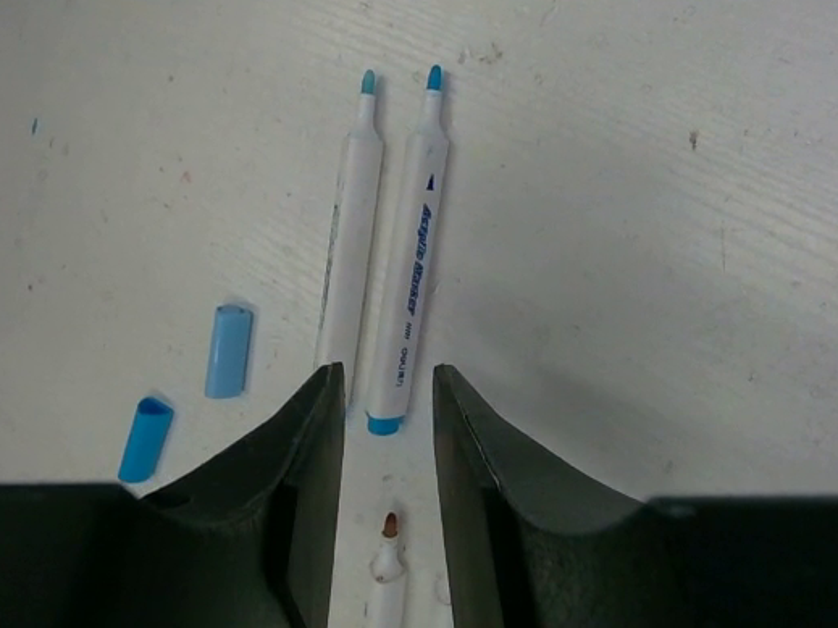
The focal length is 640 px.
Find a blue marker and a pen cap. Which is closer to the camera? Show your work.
Blue marker: pixel (414, 246), depth: about 19.1 cm
Pen cap: pixel (234, 320), depth: about 21.5 cm
Compare the depths: 19.1 < 21.5
Closer to the camera: blue marker
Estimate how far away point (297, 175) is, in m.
0.208
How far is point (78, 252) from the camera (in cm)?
24.3
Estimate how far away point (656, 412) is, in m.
0.177
